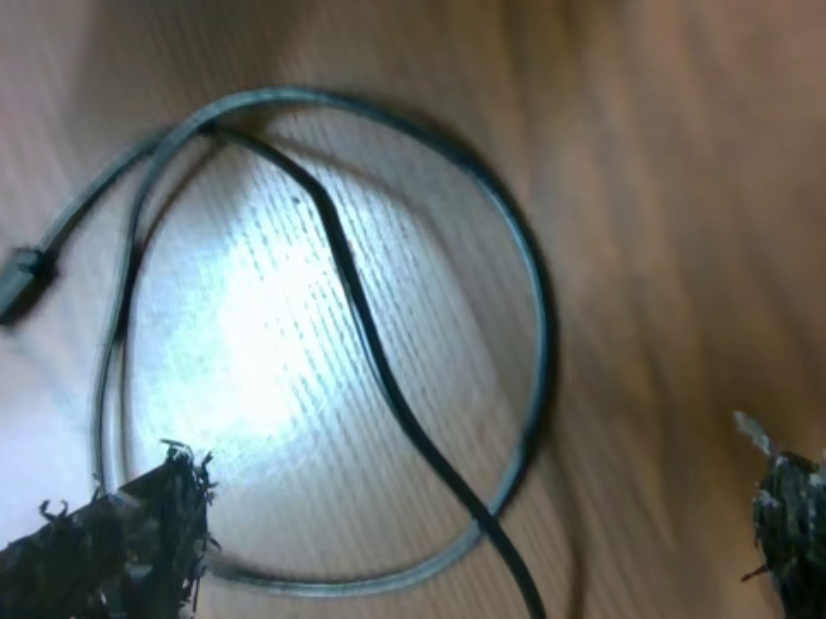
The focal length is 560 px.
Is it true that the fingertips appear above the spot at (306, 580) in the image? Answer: Yes.
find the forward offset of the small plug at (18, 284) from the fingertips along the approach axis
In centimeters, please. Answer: Counting only the direction the gripper points, the small plug at (18, 284) is ahead of the jaw tips by 12 cm.
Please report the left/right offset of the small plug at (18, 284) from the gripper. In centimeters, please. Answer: The arm's lateral step to align the jaws with the small plug at (18, 284) is 17 cm to the left.
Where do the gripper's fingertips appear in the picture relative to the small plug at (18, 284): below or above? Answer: The gripper's fingertips appear below the small plug at (18, 284) in the picture.
